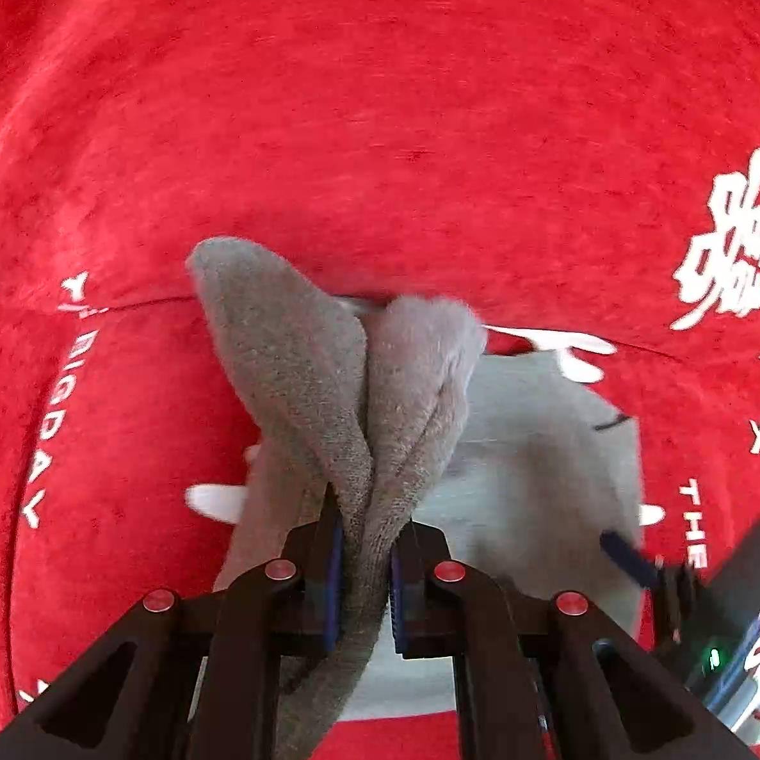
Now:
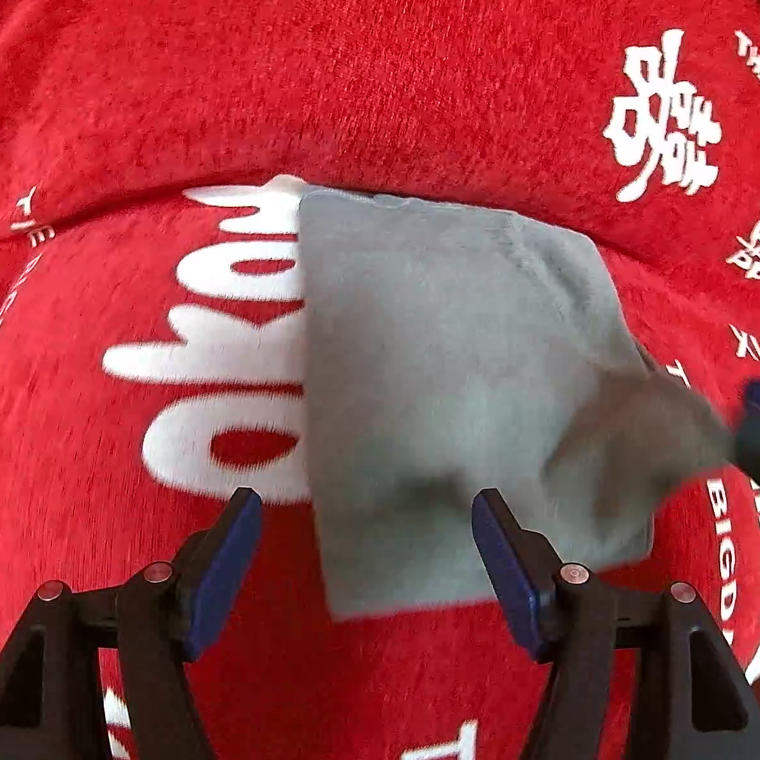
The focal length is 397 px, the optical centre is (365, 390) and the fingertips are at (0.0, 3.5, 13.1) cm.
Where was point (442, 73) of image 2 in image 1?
[542, 225]
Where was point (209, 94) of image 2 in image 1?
[286, 219]
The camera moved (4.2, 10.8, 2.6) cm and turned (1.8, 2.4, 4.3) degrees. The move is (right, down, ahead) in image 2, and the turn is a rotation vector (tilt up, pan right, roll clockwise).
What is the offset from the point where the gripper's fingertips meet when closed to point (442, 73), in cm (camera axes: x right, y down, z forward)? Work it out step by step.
Match in image 1: (542, 225)
Lens distortion: too large to triangulate
Depth ≈ 20.0 cm
Right of the camera ≈ 5.2 cm
Down from the camera ≈ -21.4 cm
Offset = (right, down, depth) − fingertips = (5.2, -21.4, 20.0) − (0.0, 3.5, 13.1) = (5.2, -24.9, 6.9) cm
Between the fingers? no
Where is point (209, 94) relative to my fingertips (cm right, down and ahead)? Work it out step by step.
Match in image 1: (286, 219)
Lens distortion: too large to triangulate
Depth ≈ 19.4 cm
Right of the camera ≈ -10.5 cm
Down from the camera ≈ -19.7 cm
Offset = (right, down, depth) − fingertips = (-10.5, -19.7, 19.4) − (0.0, 3.5, 13.1) = (-10.5, -23.2, 6.3) cm
Between the fingers? no
